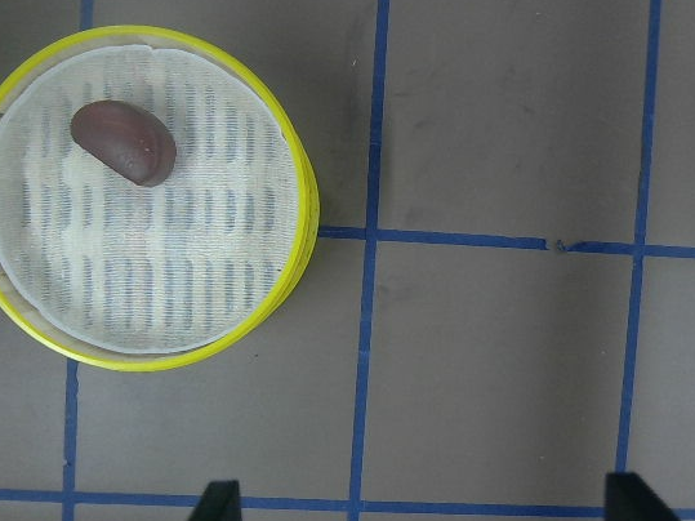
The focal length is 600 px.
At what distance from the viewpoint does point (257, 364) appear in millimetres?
516

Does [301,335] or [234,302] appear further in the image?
[301,335]

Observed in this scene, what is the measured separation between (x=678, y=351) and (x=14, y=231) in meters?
0.54

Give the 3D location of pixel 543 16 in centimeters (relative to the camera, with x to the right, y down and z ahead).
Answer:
(16.8, -20.9, 50.4)

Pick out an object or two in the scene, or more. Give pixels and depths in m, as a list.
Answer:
- top tier (217, 245): 0.424 m

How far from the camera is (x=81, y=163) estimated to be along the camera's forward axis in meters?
0.42

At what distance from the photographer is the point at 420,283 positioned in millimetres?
515

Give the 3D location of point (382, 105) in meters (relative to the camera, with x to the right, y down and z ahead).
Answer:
(0.030, -0.132, 0.506)

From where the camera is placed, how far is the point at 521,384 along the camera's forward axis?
0.52 metres

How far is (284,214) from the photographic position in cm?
42.1

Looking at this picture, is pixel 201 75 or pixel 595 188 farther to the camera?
pixel 595 188

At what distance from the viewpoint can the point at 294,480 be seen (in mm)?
522

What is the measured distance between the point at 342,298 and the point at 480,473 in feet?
0.66

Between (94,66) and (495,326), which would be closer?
(94,66)

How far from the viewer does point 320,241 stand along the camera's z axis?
1.679ft

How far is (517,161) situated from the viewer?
20.08 inches

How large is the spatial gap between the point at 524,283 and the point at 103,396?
374mm

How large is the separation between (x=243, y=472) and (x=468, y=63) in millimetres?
402
